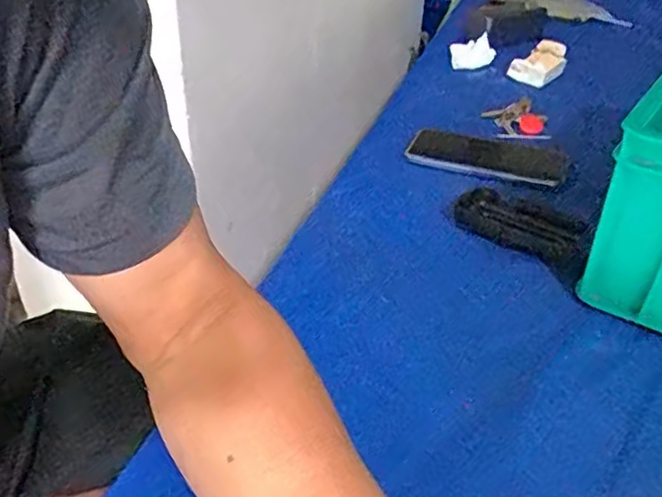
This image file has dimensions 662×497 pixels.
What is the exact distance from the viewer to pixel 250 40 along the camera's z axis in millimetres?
1533

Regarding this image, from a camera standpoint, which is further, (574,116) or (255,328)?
(574,116)

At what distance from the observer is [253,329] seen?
354 mm

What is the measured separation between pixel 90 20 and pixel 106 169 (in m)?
0.06

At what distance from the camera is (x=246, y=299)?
36.5cm

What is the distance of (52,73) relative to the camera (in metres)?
0.25

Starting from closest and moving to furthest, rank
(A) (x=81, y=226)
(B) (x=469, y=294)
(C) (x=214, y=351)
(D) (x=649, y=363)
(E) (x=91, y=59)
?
(E) (x=91, y=59) → (A) (x=81, y=226) → (C) (x=214, y=351) → (D) (x=649, y=363) → (B) (x=469, y=294)

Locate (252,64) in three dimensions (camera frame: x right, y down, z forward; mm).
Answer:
(-194, -451, 1565)

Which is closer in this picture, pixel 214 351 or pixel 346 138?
pixel 214 351

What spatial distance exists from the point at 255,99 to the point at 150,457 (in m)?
1.29

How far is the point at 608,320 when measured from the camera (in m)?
0.49

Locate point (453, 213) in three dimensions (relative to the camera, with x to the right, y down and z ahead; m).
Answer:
(0.116, -0.033, 0.605)

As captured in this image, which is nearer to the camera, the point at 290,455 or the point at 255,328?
the point at 290,455

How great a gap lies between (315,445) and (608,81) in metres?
1.11

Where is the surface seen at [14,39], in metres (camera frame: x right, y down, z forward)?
(-0.112, -0.074, 0.225)

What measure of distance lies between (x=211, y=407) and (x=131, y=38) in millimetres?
182

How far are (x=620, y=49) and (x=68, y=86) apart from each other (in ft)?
3.73

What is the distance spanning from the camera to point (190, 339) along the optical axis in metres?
0.35

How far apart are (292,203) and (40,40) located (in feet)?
4.23

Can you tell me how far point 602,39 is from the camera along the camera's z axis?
118.5cm

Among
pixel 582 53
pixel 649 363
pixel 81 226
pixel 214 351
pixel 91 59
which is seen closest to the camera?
pixel 91 59

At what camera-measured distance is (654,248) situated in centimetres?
44.6

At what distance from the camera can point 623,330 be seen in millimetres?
482
